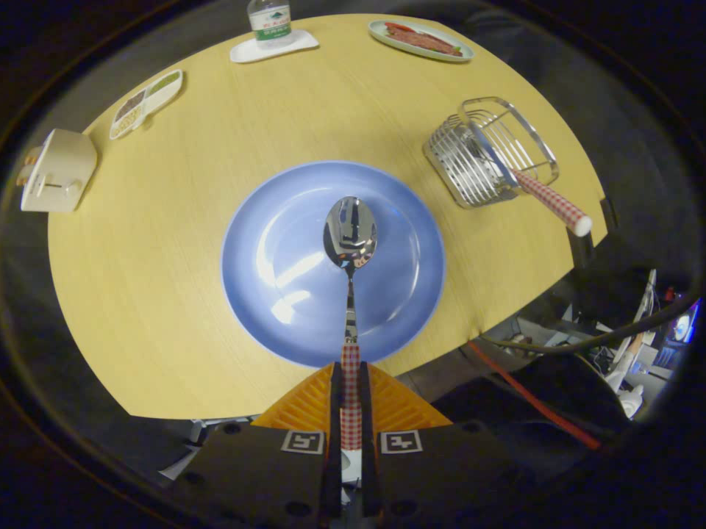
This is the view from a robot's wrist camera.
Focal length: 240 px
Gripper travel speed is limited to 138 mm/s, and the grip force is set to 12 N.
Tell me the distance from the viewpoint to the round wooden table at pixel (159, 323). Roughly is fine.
23 centimetres

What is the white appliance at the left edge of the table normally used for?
It looks like a toaster, which is normally used for toasting bread.

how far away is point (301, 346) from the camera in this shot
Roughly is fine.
22 centimetres

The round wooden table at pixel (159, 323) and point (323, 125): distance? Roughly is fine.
35 centimetres

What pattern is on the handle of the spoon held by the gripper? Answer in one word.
Checkered

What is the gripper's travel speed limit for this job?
The gripper's travel speed limit is 138 mm/s.

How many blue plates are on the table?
There is one blue plate on the table.

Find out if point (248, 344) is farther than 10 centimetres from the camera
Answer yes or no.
yes

